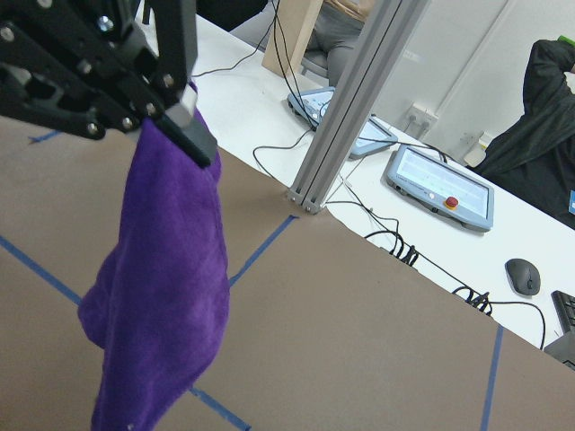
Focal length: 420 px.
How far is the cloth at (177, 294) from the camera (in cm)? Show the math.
Actual size ≈ 7.1 cm
Edge pixels: (101, 268), (227, 312)
Size in the image = √((227 - 101)² + (312 - 268)²) = 133 px
Depth = focal length × actual size / size in the image = 420 × 7.1 / 133 = 22.4 cm
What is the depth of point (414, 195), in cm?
106.4
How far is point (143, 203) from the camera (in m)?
0.201
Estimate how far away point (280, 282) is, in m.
0.626
